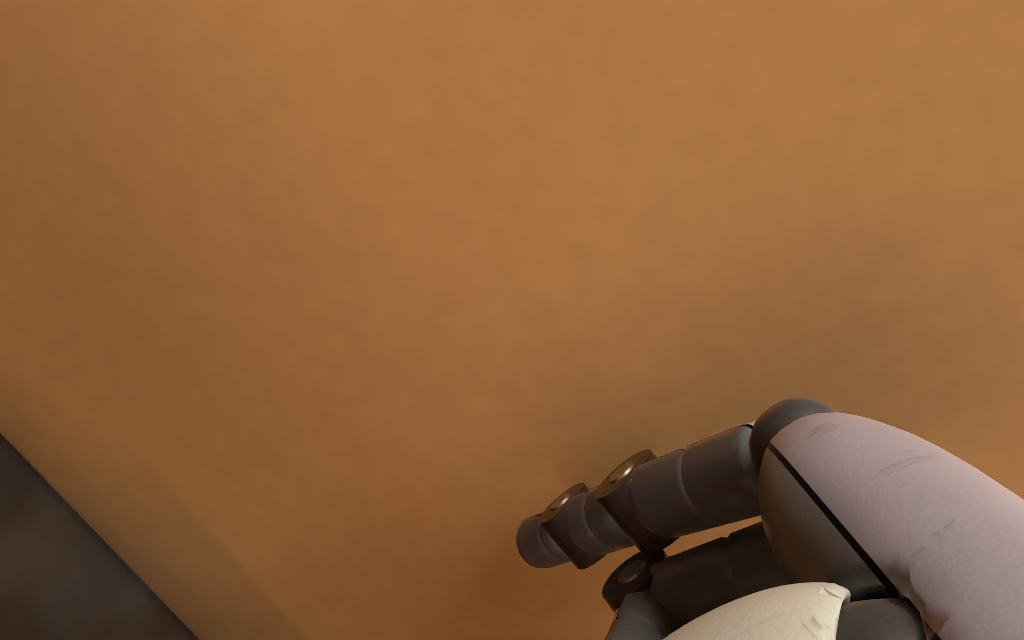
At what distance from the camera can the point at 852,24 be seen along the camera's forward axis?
5.22 inches

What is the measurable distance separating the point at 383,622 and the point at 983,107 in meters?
0.204

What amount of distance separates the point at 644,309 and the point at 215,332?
10.9 centimetres

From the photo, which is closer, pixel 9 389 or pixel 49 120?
pixel 49 120

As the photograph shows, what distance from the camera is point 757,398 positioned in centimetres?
17.2

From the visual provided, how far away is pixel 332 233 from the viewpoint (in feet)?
0.607

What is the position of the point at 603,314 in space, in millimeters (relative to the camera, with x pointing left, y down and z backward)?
(-19, -1, -174)

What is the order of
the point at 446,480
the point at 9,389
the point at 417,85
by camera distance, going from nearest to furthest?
the point at 417,85 → the point at 446,480 → the point at 9,389

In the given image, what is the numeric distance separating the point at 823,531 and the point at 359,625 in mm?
197

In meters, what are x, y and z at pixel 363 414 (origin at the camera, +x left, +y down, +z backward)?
(0.037, 0.023, -0.210)

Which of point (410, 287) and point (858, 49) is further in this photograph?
point (410, 287)

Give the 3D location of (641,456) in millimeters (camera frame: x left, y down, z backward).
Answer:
(-23, 24, -152)

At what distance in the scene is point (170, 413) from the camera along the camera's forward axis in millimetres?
234

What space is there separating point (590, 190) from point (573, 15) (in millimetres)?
32

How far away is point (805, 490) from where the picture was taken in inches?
3.78

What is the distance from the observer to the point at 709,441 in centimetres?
13.0

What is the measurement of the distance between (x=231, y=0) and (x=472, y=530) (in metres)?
0.135

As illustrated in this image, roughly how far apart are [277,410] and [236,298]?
0.108ft

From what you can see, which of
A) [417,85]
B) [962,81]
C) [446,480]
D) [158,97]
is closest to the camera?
[962,81]

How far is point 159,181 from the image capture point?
0.193 m

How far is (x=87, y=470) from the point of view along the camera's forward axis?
0.853ft

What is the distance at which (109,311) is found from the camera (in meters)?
0.220

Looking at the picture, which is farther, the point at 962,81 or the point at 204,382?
the point at 204,382
